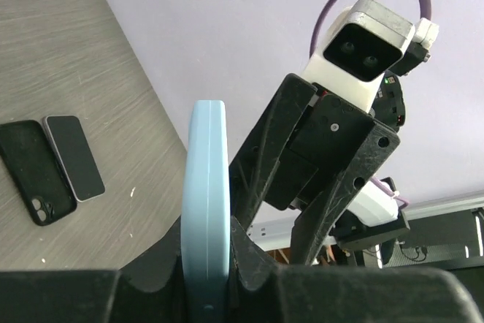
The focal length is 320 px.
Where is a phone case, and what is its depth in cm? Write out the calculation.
Location: (19, 138)
Opposite edges: (11, 122), (59, 218)
Apparent span = √((59 − 11)² + (218 − 122)²) = 107 px
True span ≈ 15.2 cm
Distance = focal length × true span / apparent span = 320 × 15.2 / 107 = 45.5 cm
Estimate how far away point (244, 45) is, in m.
0.757
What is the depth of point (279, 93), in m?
0.216
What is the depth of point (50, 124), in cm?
49.9
